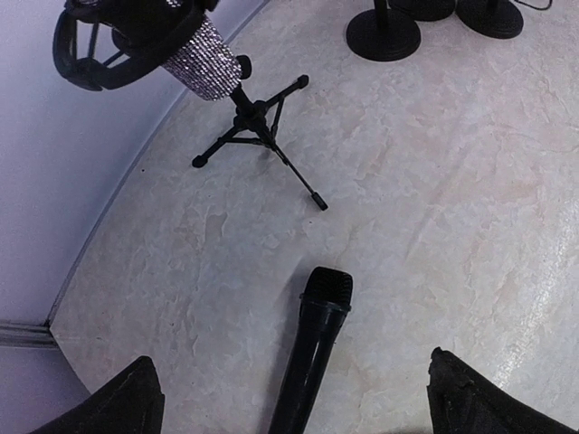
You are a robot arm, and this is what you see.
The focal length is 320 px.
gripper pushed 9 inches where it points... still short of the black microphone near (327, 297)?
no

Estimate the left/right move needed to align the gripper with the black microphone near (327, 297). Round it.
3 centimeters right.

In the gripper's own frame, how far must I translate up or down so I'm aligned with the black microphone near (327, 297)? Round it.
10 centimeters down.

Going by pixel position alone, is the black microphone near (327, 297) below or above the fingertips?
Above.

